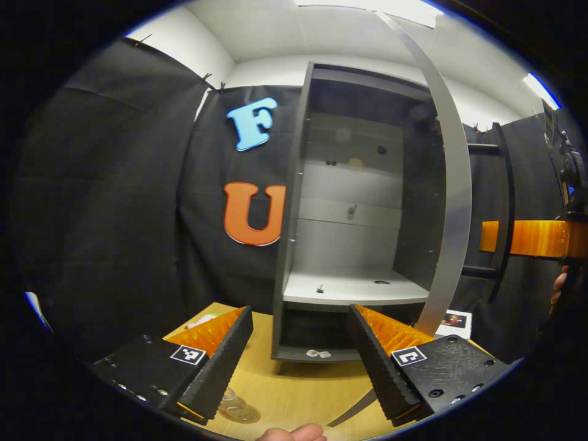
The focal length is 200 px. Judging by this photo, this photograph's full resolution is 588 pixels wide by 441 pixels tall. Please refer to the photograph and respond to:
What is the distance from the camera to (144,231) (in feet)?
2.129

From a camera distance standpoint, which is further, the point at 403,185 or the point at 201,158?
the point at 201,158

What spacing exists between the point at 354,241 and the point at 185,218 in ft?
2.358

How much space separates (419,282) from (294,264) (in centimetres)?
36.1

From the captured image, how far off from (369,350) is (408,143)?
66.0 cm

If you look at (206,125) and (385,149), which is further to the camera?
(206,125)

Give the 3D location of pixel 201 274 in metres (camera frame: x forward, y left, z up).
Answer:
(0.806, 0.430, -0.281)

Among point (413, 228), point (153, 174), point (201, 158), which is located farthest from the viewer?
point (201, 158)

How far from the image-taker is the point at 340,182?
0.579 metres

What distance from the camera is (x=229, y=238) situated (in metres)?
0.797

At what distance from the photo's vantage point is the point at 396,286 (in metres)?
0.400

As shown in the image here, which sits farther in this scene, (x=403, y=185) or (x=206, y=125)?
(x=206, y=125)

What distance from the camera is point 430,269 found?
0.361m

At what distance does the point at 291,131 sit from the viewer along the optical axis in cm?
80.7

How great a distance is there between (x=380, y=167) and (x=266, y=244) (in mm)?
539

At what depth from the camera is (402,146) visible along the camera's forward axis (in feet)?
1.842

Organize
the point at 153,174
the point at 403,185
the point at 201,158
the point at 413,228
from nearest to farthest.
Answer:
the point at 413,228, the point at 403,185, the point at 153,174, the point at 201,158

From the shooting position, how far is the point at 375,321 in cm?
10.8

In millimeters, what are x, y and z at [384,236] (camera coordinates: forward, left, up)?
(572, -285, -56)

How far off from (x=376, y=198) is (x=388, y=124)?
317 mm

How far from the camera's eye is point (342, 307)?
58.3 cm

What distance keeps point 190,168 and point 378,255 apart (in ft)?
2.921

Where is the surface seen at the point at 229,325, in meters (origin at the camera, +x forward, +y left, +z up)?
(0.108, 0.044, -0.078)
